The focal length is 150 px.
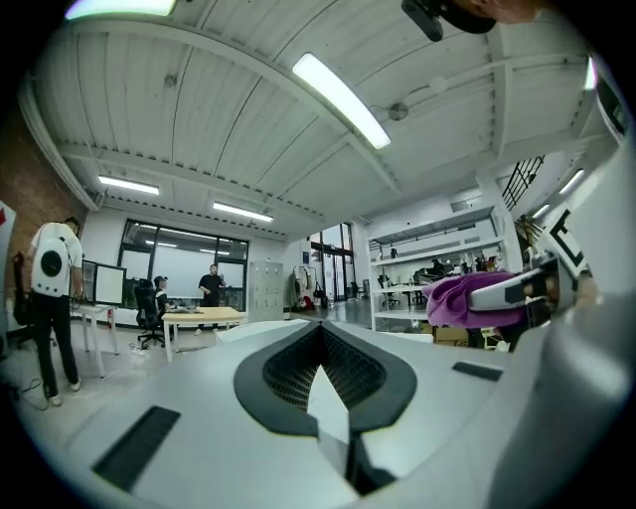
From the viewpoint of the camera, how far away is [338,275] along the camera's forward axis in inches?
224.64

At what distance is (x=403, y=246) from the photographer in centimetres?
661.6

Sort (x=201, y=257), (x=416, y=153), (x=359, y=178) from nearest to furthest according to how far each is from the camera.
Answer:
1. (x=416, y=153)
2. (x=359, y=178)
3. (x=201, y=257)

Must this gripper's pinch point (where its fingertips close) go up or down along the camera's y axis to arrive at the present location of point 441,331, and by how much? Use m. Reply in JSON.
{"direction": "down", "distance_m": 0.958}

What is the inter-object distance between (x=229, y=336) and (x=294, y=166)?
7.825 feet

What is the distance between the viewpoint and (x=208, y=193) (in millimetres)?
2538

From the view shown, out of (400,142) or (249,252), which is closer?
(400,142)

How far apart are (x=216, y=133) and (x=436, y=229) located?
136.28 inches

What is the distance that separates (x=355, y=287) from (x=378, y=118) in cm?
537.8

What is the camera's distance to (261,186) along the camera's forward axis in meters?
2.545

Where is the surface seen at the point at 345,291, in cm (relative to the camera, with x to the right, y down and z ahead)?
(105.7, 165.8, 574.0)

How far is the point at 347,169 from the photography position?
2.265 metres

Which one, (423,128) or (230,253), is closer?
(423,128)

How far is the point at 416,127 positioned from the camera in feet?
4.542

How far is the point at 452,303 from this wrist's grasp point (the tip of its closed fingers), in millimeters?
157

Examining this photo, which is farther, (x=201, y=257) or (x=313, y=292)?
(x=313, y=292)

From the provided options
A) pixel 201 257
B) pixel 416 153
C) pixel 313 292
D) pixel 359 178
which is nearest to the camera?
pixel 416 153

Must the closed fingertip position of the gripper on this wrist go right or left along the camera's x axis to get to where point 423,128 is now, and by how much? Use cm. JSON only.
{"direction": "right", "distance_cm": 135.0}

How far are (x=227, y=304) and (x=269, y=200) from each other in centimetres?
319.8

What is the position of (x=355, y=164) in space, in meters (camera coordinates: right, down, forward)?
(0.579, -1.350, 2.148)

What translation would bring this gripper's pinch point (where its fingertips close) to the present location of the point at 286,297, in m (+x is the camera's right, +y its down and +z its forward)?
(-1.055, 1.525, 4.633)

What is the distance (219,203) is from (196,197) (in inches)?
36.55

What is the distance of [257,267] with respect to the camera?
3848 millimetres

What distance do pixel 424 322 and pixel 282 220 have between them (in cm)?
386.6

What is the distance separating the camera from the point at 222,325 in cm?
333.6

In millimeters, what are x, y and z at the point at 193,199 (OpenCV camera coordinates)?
(-2753, -1113, 2642)

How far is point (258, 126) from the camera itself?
1.420 metres
